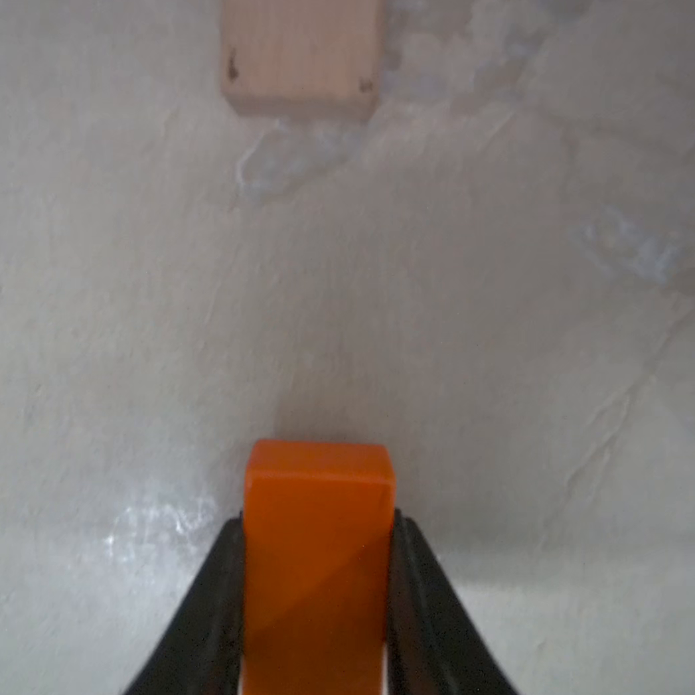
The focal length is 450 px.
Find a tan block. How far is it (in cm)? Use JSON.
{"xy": [301, 10], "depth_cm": 8.3}
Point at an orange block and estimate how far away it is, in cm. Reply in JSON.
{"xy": [318, 567], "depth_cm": 8.5}
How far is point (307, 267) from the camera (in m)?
0.100
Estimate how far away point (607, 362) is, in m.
0.102
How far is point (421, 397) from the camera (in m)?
0.103
